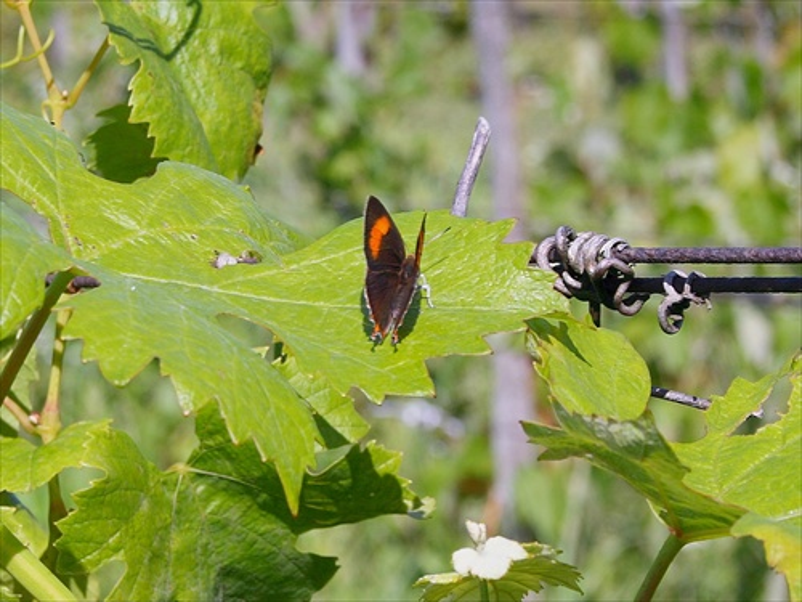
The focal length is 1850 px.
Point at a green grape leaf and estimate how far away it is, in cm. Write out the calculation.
Position in the image: (637, 467)
Endpoints: (526, 423), (730, 527)
Span in pixels = sqrt((730 - 526)^2 + (527 - 423)^2) = 229 px
Real span ≈ 4.0 cm
Distance from the camera = focal length * real span / span in pixels = 1850 * 4.0 / 229 = 32.3 cm
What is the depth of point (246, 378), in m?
0.317
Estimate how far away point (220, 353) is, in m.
0.318
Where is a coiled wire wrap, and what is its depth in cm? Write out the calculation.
Position in the image: (591, 270)
Endpoints: (544, 239), (642, 305)
Span in pixels = sqrt((642 - 544)^2 + (305 - 239)^2) = 118 px
Real span ≈ 2.4 cm
Distance from the camera = focal length * real span / span in pixels = 1850 * 2.4 / 118 = 37.6 cm
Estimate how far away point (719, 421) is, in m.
0.358
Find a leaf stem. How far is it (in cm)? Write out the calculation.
Position in the image: (55, 382)
Endpoints: (45, 443), (63, 310)
Span in pixels = sqrt((63 - 45)^2 + (443 - 310)^2) = 134 px
Real span ≈ 2.7 cm
Distance from the camera = focal length * real span / span in pixels = 1850 * 2.7 / 134 = 37.3 cm
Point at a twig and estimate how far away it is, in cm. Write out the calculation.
Position in the image: (470, 167)
Endpoints: (457, 215), (485, 119)
Span in pixels = sqrt((485 - 457)^2 + (215 - 119)^2) = 100 px
Real span ≈ 2.1 cm
Distance from the camera = focal length * real span / span in pixels = 1850 * 2.1 / 100 = 38.9 cm
